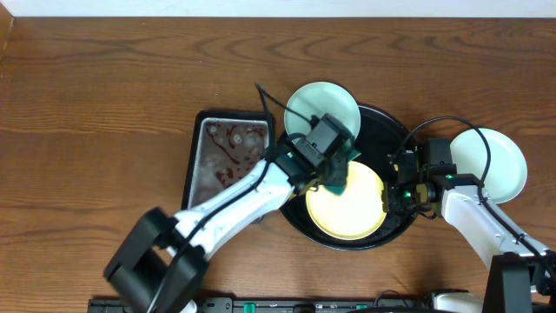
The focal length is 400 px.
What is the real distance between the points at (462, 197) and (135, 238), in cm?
45.9
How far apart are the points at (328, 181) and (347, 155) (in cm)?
5.8
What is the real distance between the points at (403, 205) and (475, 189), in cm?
20.4
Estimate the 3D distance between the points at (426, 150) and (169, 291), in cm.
51.3
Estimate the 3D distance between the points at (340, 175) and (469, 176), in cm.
21.3
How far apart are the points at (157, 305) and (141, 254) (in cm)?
6.0
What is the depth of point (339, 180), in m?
0.730
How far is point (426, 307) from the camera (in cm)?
70.0
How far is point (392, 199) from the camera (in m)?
0.799
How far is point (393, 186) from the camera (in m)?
0.804
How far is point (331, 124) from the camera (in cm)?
61.0
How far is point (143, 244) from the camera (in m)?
0.441
